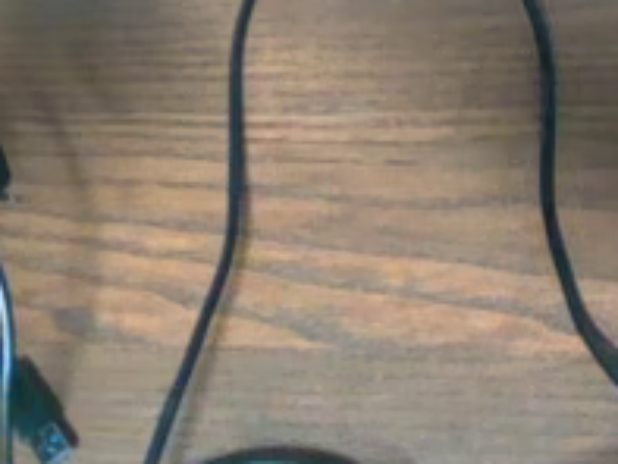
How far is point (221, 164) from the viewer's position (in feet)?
1.29

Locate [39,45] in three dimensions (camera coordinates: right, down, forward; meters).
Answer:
(-0.116, -0.080, 0.422)

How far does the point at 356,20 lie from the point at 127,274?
0.13 m

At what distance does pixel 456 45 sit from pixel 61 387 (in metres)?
0.20

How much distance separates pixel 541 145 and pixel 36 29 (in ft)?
0.70

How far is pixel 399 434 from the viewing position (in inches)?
14.04

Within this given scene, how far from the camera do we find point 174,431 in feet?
1.21

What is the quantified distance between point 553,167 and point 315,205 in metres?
0.09

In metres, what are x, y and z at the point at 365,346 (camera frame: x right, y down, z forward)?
(0.018, 0.039, 0.366)

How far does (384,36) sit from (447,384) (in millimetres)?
134

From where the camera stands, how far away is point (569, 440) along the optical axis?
34.9 cm

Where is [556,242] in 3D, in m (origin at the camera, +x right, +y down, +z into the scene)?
(0.083, 0.003, 0.366)

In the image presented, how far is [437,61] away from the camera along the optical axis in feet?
1.29

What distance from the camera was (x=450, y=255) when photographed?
37.1cm

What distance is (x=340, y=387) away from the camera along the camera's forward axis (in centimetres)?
36.4

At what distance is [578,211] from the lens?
36.9cm

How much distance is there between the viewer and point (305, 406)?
36.4 cm

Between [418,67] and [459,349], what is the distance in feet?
0.35
